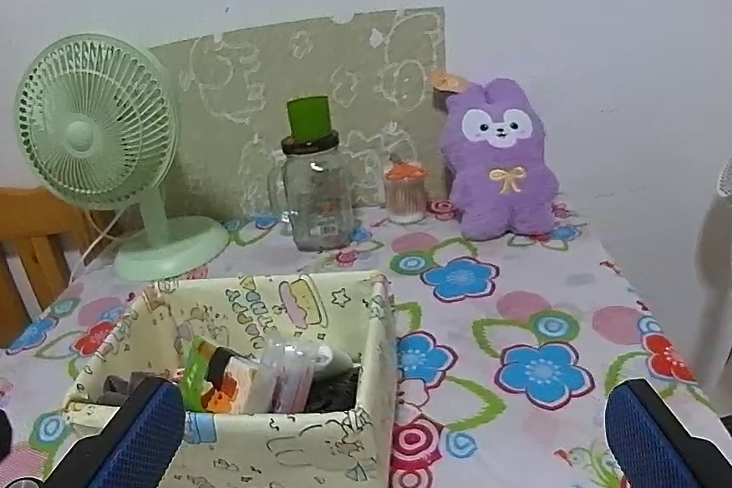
The true width of the purple plush rabbit is 12cm.
The camera's distance to the purple plush rabbit comes out to 63cm.
The box has a depth from the camera of 26cm.
